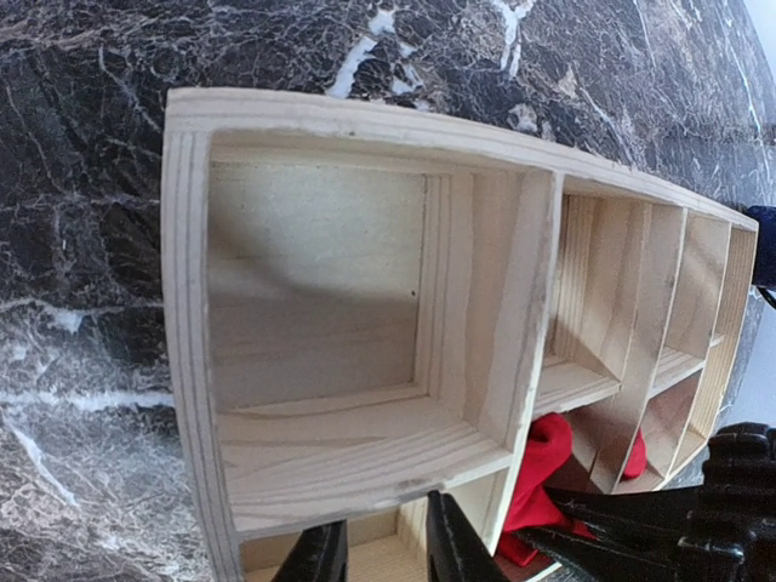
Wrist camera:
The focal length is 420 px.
Q: i need the depth for the wooden compartment box at (400, 284)
A: roughly 13.1 centimetres
Q: Which vertical adjustment, up or down in the camera picture, aims the jaws straight at the wooden compartment box at (400, 284)?
A: up
Q: The wooden compartment box at (400, 284) sideways from the fingers: how far?
A: 0.5 centimetres right
